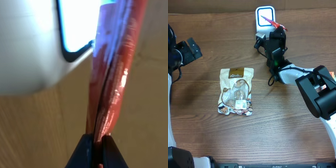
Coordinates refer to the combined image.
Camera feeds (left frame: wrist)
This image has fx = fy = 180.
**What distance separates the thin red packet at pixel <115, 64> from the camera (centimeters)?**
The thin red packet at pixel <115, 64> sits about 8.5 cm away.

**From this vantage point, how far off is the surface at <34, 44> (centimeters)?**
Looks like 8.7 cm.

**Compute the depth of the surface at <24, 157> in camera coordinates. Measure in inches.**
Around 7.7 in.

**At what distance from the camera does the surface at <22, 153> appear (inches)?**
It's about 7.5 in away.

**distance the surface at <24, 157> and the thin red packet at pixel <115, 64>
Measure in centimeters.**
Best guess: 16.1 cm.

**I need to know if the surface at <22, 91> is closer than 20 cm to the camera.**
Yes

